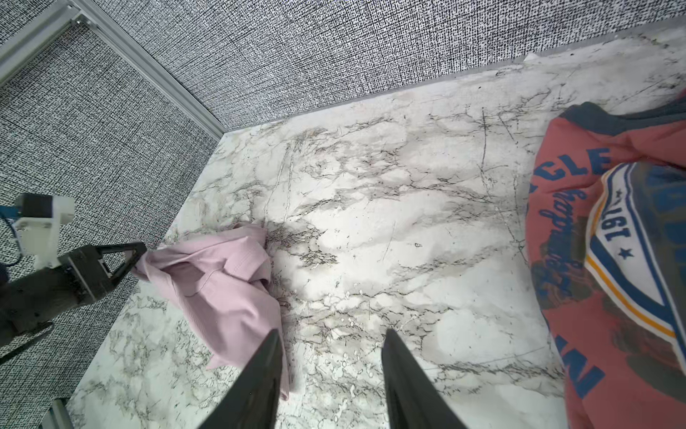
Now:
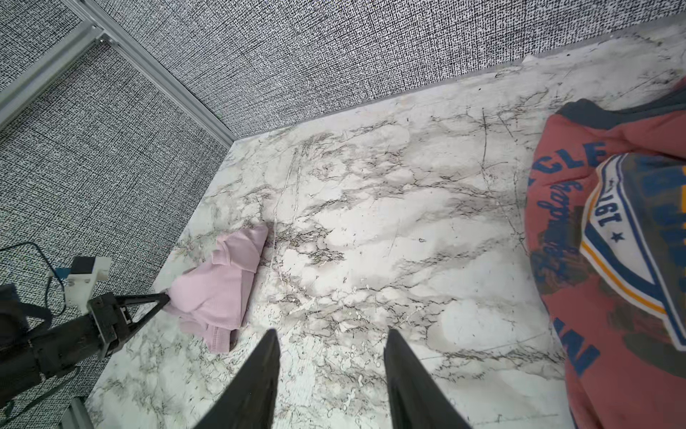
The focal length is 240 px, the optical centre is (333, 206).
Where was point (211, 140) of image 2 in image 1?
[200, 132]
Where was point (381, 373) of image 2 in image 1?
[373, 384]
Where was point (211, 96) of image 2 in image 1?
[199, 85]
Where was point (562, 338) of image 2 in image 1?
[563, 356]
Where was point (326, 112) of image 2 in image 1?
[320, 106]
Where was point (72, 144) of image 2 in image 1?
[47, 134]
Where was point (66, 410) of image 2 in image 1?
[46, 413]
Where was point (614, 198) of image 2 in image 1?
[623, 212]
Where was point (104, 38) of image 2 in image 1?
[81, 19]
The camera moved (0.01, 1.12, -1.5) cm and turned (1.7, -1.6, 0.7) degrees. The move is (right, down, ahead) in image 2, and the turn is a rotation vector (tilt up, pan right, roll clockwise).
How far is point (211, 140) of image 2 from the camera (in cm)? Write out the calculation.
In image 1: (200, 132)
Lens distortion: small
Corrected for the turn = (200, 132) rotated by (-1.7, 1.6, -0.7) degrees = (209, 142)
Shift in x = 209 - 211 = -2 px, too small to triangulate
Depth by eye: about 79.5 cm
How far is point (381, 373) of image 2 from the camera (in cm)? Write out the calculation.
In image 1: (373, 384)
Lens distortion: small, but non-square pixels can throw off triangulation
Depth by eye: about 25.7 cm
